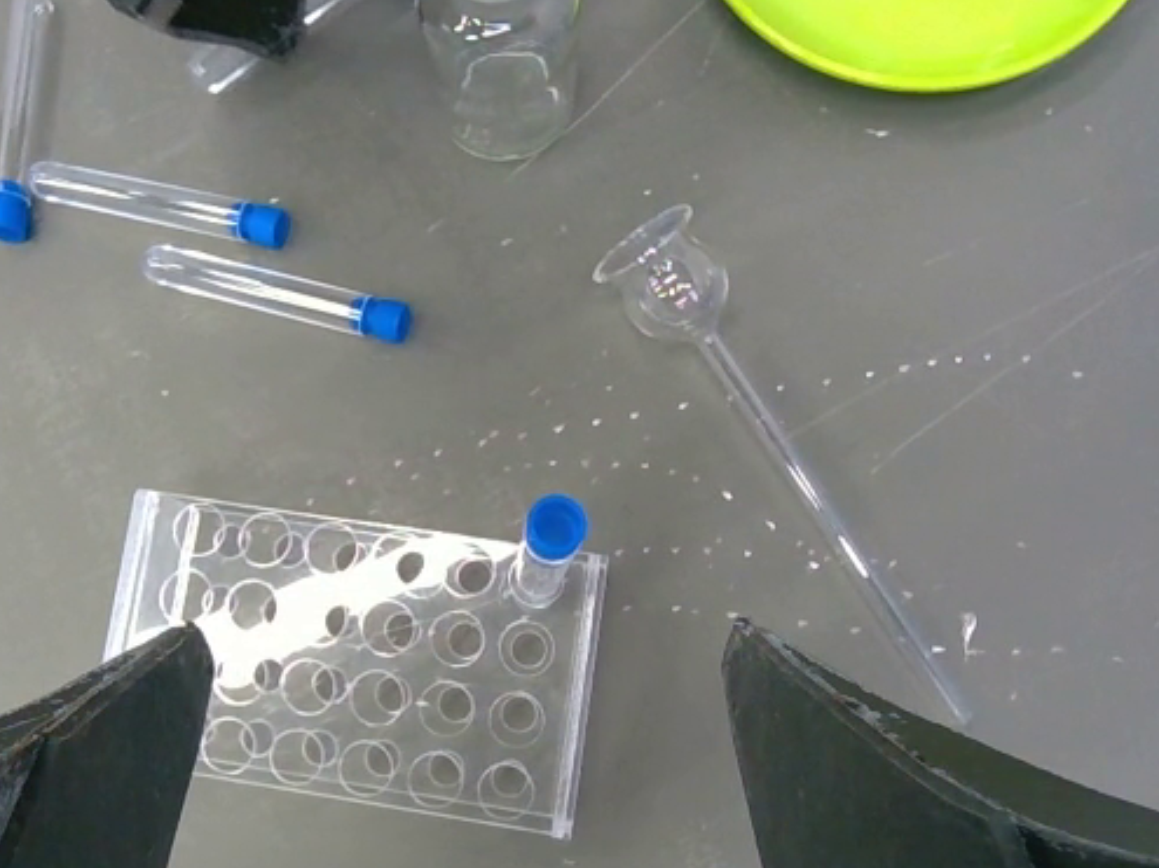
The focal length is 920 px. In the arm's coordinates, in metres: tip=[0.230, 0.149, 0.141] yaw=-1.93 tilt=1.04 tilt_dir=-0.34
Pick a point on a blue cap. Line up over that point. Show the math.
Blue cap: at (8, 211)
Where the gripper would land: (485, 667)
Gap right in the image ≈ -0.156 m
Gap up in the image ≈ 0.144 m
Image right, in the arm's axes = (cos(yaw), sin(yaw)) = (cos(-1.93), sin(-1.93)) = (-0.352, -0.936)
Image up, in the arm's axes = (-sin(yaw), cos(yaw)) = (0.936, -0.352)
Move = gap right × image right + gap up × image up = -0.156 × (-0.352, -0.936) + 0.144 × (0.936, -0.352) = (0.190, 0.095) m
New position = tip + move = (0.230, 0.149) + (0.190, 0.095) = (0.420, 0.244) m
Distance to move = √(0.190² + 0.095²) = 0.212 m
Lined up already (within 0.02 m)? 0.212 ≥ 0.02, so no
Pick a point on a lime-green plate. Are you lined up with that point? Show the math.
Lime-green plate: at (888, 24)
Where the gripper would land: (485, 667)
Gap right in the image ≈ 0.129 m
Gap up in the image ≈ 0.203 m
Image right, in the arm's axes = (cos(yaw), sin(yaw)) = (cos(-1.93), sin(-1.93)) = (-0.352, -0.936)
Image up, in the arm's axes = (-sin(yaw), cos(yaw)) = (0.936, -0.352)
Move = gap right × image right + gap up × image up = 0.129 × (-0.352, -0.936) + 0.203 × (0.936, -0.352) = (0.145, -0.192) m
New position = tip + move = (0.230, 0.149) + (0.145, -0.192) = (0.375, -0.043) m
Distance to move = √(0.145² + (-0.192)²) = 0.241 m
Lined up (within 0.02 m)? 0.241 ≥ 0.02, so no
